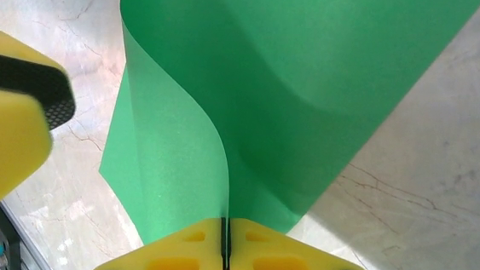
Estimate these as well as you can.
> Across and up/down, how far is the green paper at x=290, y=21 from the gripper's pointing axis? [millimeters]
17 to the right; 54 up
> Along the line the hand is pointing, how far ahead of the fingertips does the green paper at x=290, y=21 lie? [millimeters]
24
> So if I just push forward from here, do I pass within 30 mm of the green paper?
No
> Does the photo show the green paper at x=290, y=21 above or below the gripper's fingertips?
Above
